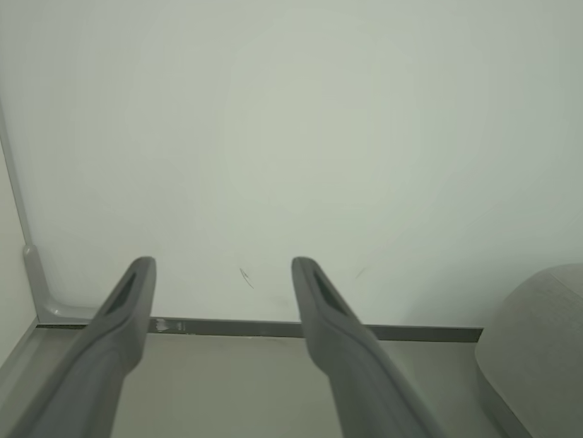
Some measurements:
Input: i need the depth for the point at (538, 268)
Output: around 92.1 cm
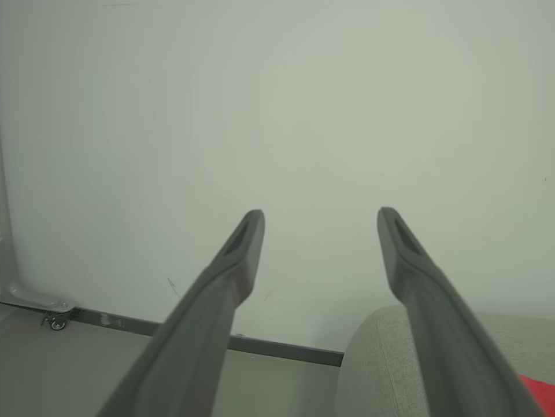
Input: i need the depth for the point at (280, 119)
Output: around 68.4 cm
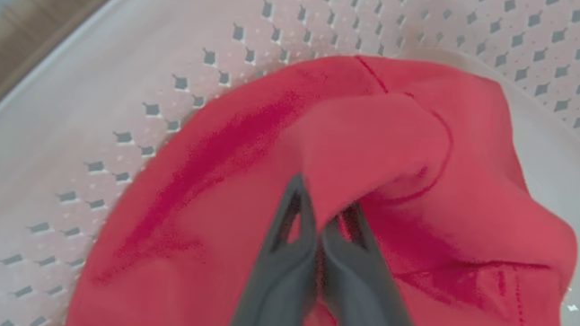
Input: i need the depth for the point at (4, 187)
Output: around 15.2 cm
